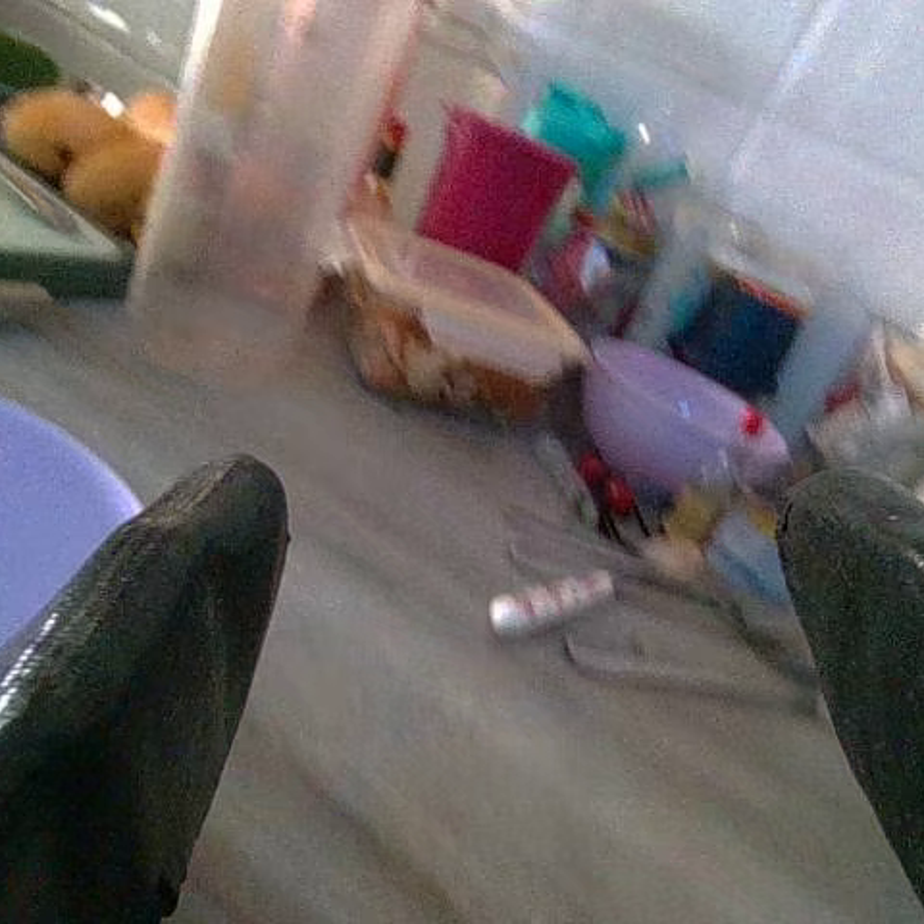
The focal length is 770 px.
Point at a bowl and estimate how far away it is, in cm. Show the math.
Pixel: (651, 418)
Edges: (584, 390), (773, 476)
Apparent span = sqrt((773 - 584)^2 + (476 - 390)^2) = 208 px
Physical span ≈ 12.4 cm
Depth = focal length * physical span / apparent span = 770 * 12.4 / 208 = 45.9 cm
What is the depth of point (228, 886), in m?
0.168
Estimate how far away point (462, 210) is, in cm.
53.3
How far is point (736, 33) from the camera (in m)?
0.609
